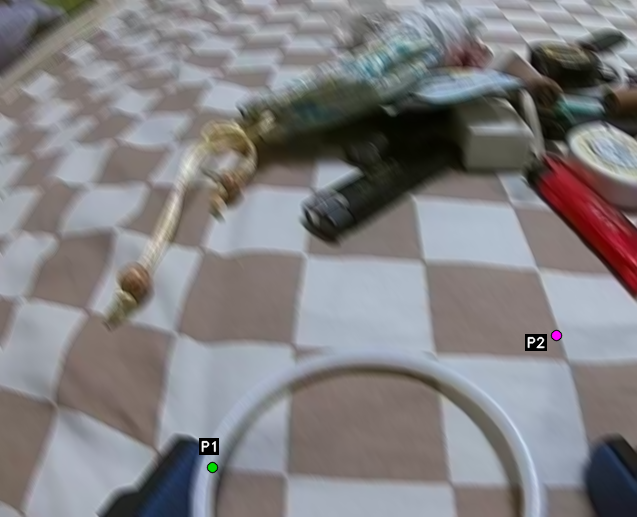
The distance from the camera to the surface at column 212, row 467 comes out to 101 millimetres.
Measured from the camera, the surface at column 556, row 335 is 121 millimetres away.
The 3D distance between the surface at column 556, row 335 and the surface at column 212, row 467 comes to 104 millimetres.
